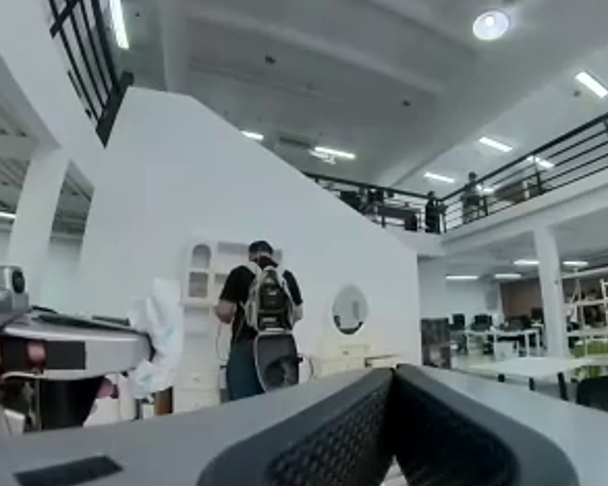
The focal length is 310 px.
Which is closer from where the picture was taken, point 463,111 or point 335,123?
point 463,111

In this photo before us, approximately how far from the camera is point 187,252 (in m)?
3.264

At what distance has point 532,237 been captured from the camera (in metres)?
4.315

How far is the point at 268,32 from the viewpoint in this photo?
5.515 meters

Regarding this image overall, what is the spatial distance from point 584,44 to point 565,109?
201.9 cm

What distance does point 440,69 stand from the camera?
5.485 m

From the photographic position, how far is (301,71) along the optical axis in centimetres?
632.6

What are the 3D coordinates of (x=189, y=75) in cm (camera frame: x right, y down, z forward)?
(-285.1, -380.7, 690.7)

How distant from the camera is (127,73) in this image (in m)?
3.721

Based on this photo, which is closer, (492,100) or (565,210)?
(565,210)

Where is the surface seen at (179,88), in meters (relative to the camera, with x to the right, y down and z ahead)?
(-2.990, -3.415, 6.772)

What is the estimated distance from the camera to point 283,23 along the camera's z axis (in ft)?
17.339

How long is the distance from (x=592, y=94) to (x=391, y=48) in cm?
440.9

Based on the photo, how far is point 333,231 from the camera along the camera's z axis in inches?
151.88

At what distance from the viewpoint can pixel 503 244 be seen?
15.823 feet

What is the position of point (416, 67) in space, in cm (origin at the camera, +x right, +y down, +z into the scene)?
(217.5, -367.5, 558.7)

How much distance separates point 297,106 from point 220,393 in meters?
6.586

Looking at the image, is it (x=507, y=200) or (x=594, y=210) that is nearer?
(x=594, y=210)

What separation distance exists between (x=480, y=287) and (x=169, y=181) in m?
7.924

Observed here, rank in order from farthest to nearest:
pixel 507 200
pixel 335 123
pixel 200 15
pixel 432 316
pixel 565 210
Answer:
pixel 335 123
pixel 432 316
pixel 200 15
pixel 507 200
pixel 565 210

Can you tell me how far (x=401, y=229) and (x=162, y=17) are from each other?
5878mm

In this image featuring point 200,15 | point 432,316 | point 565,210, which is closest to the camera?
point 565,210

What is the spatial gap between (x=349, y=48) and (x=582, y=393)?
656.4 cm
